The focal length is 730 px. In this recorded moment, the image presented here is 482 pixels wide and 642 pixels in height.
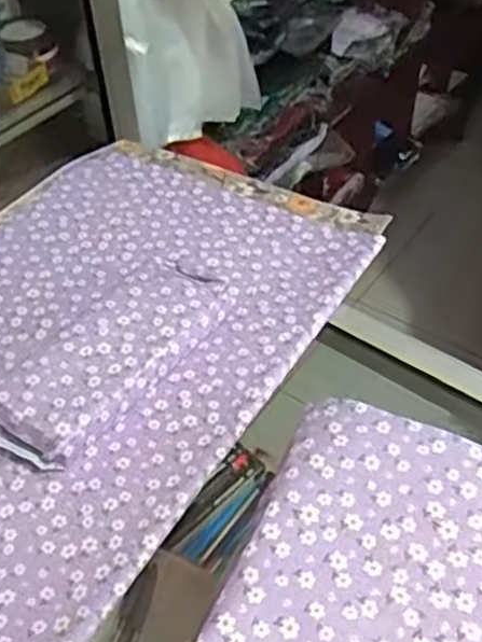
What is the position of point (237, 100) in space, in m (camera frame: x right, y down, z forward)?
(-0.005, -0.321, 1.070)

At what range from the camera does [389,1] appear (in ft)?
5.320

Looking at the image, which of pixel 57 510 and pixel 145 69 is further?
pixel 145 69

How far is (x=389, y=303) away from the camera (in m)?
2.012

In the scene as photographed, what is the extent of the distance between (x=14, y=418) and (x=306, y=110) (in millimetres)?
1126

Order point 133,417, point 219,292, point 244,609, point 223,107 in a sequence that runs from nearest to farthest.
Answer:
point 244,609 → point 133,417 → point 219,292 → point 223,107

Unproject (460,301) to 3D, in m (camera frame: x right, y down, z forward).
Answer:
(0.661, -0.060, 2.209)

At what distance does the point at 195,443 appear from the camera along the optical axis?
0.501 meters

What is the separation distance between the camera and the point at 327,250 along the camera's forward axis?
0.638 meters

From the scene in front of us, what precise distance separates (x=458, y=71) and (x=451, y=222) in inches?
17.94

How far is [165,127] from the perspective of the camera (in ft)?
3.328

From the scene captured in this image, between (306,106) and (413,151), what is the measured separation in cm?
70.2

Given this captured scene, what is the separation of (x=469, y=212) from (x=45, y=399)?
1.872 metres

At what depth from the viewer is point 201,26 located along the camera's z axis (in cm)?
96.5

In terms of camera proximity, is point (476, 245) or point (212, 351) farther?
point (476, 245)

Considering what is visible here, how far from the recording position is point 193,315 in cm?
56.3

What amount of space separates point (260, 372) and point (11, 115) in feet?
1.607

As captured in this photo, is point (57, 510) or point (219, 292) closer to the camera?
point (57, 510)

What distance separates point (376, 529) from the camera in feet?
1.314

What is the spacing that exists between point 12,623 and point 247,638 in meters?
0.150

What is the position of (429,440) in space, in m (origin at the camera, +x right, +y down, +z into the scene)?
(0.112, 0.071, 0.436)

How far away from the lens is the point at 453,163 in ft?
6.981

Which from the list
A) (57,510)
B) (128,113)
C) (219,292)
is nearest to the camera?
(57,510)
